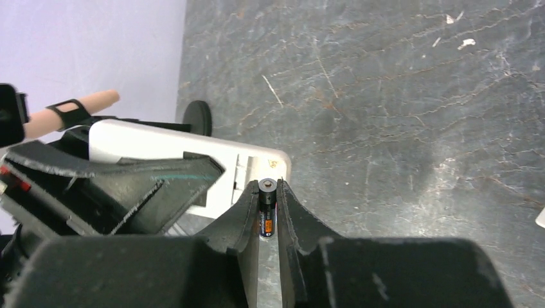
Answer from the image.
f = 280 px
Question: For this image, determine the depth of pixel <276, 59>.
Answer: It's 38.1 centimetres away.

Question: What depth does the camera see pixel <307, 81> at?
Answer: Depth: 33.4 centimetres.

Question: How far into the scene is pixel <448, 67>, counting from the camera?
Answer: Depth: 21.6 centimetres.

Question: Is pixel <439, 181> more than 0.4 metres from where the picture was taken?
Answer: no

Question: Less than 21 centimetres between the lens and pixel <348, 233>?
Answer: no

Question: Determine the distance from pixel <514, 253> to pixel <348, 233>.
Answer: About 13.1 centimetres.

